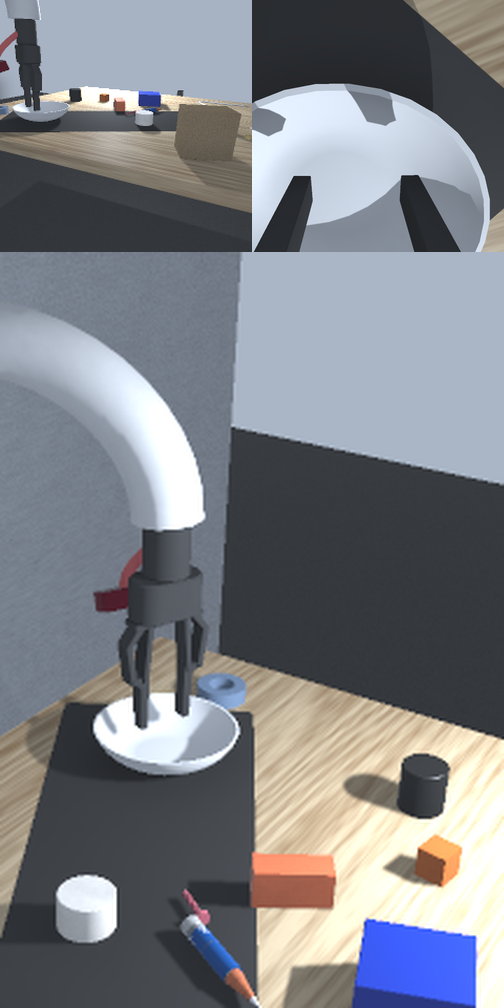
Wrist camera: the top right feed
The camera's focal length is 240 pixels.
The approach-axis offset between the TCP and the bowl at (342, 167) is 2.8 centimetres.
